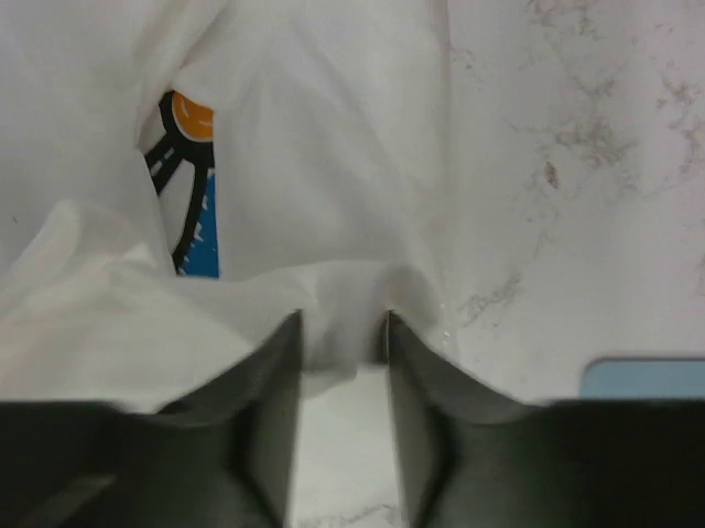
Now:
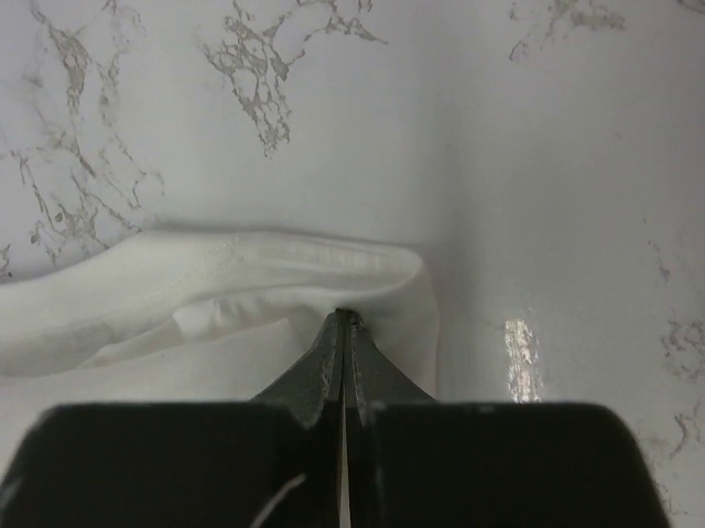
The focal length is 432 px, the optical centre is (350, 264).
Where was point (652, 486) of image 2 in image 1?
on the gripper
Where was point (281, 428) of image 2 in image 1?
on the gripper
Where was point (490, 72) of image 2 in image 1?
out of view
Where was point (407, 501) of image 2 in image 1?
on the gripper
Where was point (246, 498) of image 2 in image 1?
on the gripper
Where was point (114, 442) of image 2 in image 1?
on the gripper
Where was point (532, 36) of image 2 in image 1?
out of view
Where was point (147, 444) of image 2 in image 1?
on the gripper
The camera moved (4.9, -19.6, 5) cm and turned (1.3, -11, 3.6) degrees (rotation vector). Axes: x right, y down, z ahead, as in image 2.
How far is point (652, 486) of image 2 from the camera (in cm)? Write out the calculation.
Same point in image 1: it moves with the camera, so can't triangulate
Depth by eye ≈ 3.1 cm
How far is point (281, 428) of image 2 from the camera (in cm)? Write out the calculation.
Same point in image 1: it moves with the camera, so can't triangulate
Depth by eye ≈ 3.7 cm
